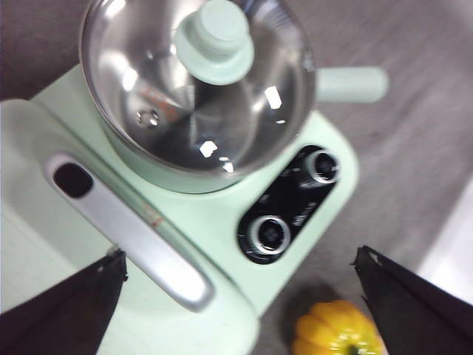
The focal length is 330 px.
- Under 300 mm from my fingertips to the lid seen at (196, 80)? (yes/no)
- Yes.
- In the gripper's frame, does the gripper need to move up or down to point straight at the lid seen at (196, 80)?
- Up.
